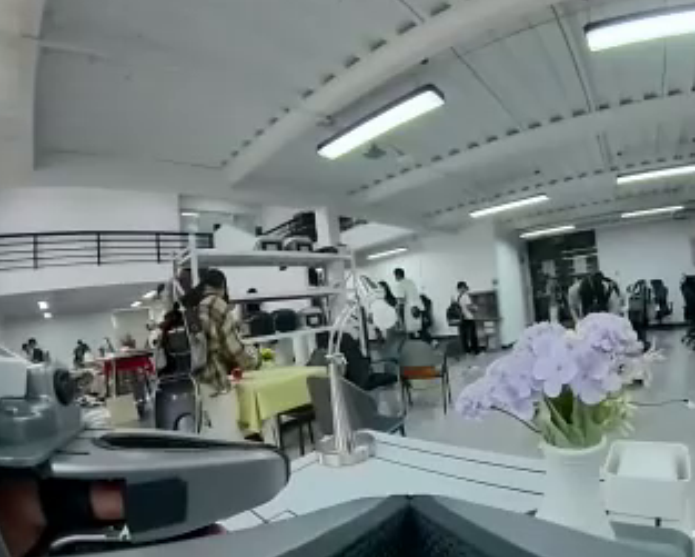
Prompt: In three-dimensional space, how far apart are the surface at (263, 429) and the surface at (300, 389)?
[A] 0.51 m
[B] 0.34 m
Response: [B]

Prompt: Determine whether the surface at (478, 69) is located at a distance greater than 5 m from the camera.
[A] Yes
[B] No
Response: [B]

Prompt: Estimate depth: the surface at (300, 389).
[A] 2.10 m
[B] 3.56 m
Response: [A]

